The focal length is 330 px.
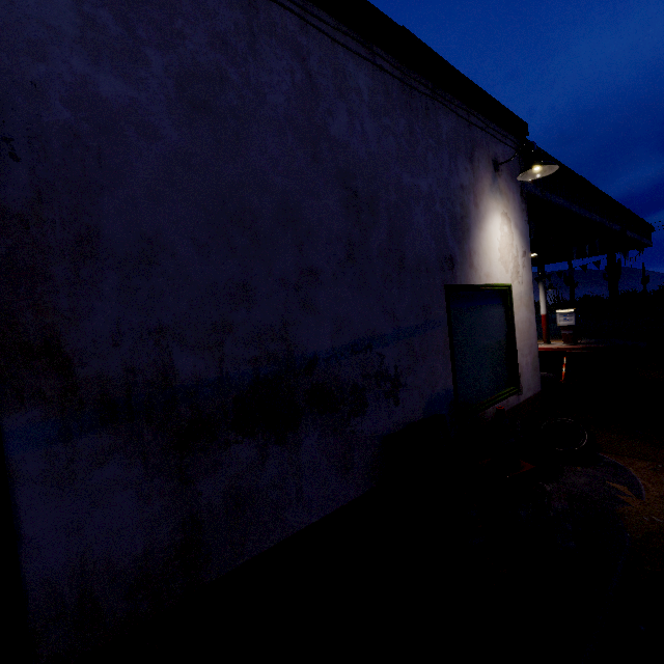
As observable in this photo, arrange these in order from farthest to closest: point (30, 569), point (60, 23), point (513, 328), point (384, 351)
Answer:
point (513, 328) > point (384, 351) > point (60, 23) > point (30, 569)

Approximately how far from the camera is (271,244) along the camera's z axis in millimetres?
2334

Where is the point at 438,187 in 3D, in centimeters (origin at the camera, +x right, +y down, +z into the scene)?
(119, -162, 371)

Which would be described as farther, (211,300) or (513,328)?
(513,328)

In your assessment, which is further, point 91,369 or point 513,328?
point 513,328

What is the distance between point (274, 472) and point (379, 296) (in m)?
1.71

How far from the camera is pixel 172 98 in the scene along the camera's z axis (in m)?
1.95

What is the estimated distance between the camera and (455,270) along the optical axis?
389 centimetres

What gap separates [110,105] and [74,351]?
1298 millimetres

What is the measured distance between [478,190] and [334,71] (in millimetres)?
2462

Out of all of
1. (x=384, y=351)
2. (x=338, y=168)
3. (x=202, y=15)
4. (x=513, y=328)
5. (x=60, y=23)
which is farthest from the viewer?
(x=513, y=328)

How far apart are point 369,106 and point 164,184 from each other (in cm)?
212

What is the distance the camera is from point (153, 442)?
5.97ft

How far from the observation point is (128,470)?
174 centimetres

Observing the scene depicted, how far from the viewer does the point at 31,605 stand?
58.6 inches

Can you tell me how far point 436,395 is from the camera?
3545 millimetres

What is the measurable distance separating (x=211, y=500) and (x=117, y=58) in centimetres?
253

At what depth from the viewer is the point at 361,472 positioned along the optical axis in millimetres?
2809

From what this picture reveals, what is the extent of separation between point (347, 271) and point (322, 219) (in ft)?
1.51

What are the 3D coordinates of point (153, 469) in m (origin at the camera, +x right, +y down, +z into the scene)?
(-0.98, 0.75, 1.82)

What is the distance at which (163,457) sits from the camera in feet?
6.07

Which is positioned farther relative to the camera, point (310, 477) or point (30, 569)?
point (310, 477)

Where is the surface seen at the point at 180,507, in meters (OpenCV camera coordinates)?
(-0.87, 1.00, 1.90)
